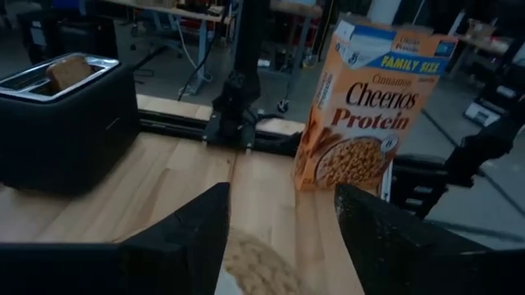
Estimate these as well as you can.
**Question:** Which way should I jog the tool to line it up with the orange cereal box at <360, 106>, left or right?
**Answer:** Right.

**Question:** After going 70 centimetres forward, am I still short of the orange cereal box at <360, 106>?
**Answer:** Nope.

